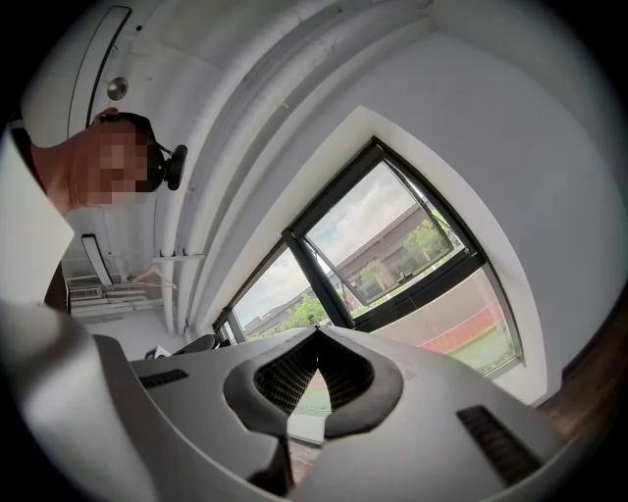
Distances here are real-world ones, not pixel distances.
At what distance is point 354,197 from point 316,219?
31.7cm

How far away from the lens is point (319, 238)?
3.874 feet

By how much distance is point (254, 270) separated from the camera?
1453mm

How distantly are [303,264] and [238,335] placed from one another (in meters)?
1.718

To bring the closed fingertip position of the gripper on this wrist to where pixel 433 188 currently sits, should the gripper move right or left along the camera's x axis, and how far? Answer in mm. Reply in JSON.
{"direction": "right", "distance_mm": 602}

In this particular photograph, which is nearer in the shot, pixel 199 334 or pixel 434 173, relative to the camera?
pixel 434 173

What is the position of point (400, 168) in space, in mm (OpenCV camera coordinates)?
(476, -477, 690)

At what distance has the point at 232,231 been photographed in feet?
3.687

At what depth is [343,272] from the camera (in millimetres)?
1176

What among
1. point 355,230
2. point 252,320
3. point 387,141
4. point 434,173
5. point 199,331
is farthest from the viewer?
point 199,331

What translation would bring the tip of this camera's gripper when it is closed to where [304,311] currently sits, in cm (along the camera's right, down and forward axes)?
(-8.8, 46.5, 116.2)

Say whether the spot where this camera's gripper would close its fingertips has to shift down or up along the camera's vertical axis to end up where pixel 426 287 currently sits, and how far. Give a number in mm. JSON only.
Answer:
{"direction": "down", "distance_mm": 126}

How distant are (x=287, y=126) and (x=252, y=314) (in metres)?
1.921

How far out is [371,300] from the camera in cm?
111.7

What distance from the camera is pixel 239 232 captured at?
1051mm

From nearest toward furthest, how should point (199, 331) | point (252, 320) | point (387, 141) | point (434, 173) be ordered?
1. point (434, 173)
2. point (387, 141)
3. point (252, 320)
4. point (199, 331)

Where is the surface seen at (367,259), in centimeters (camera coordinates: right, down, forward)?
(39.5, 4.4, 108.3)

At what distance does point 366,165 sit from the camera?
0.792 m

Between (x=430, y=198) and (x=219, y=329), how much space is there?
340.1 centimetres

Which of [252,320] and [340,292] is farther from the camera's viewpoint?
[252,320]

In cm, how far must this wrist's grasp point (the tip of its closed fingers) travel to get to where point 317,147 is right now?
80.3

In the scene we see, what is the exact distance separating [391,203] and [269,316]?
1595 millimetres

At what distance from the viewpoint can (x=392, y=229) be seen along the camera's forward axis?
965 mm

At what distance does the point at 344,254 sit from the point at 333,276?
19.4cm

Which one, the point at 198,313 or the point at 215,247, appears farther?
the point at 198,313

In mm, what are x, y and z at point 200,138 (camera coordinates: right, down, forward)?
(-535, -537, 481)

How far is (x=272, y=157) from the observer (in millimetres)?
801
